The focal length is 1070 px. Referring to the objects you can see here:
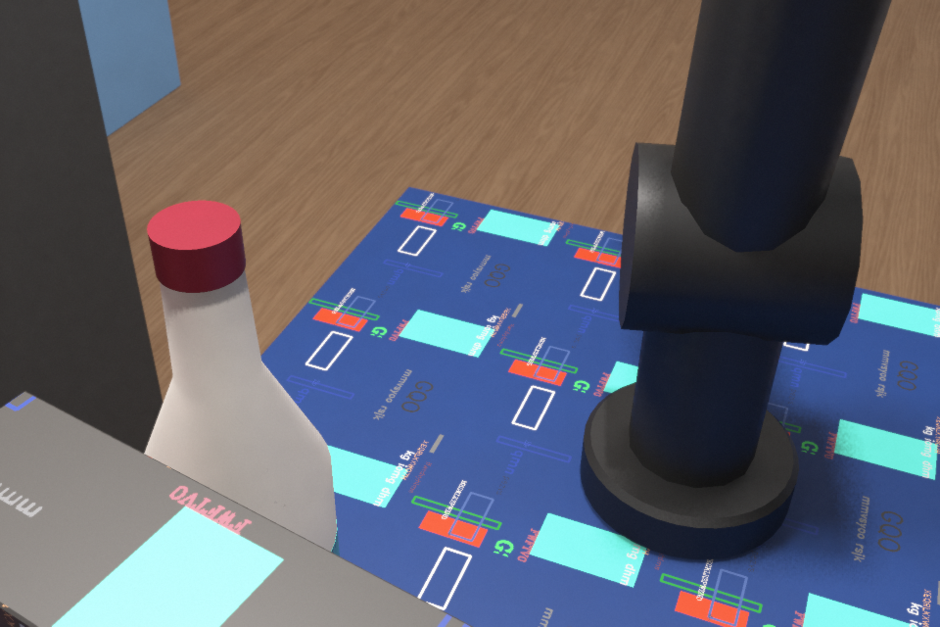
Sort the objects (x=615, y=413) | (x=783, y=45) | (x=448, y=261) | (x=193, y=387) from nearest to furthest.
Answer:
(x=193, y=387) → (x=783, y=45) → (x=615, y=413) → (x=448, y=261)

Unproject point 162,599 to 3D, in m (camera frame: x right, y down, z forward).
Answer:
(-0.073, 0.068, 0.253)

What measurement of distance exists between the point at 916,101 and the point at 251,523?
2.57m

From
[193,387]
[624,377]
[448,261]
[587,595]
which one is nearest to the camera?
[193,387]

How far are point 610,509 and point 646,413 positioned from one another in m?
0.06

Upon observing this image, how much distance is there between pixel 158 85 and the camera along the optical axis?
243.2 centimetres

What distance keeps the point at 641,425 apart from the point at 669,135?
5.997 feet

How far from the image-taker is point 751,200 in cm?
49.1

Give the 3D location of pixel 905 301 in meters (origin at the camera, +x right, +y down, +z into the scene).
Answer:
(0.340, -0.010, 0.833)

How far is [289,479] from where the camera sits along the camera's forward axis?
15.61 inches

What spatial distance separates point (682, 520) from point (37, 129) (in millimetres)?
705

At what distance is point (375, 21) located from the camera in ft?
9.35

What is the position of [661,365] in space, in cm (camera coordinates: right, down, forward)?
(10.6, 2.9, 58.8)

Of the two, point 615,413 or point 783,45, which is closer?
point 783,45

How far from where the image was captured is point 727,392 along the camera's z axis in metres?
0.58

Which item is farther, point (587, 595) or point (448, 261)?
point (448, 261)

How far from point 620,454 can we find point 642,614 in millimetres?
97

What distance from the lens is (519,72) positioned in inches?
102.83

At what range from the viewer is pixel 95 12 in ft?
7.14

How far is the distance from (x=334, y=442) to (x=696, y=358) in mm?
253

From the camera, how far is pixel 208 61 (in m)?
2.63

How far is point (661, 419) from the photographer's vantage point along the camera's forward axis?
0.61m
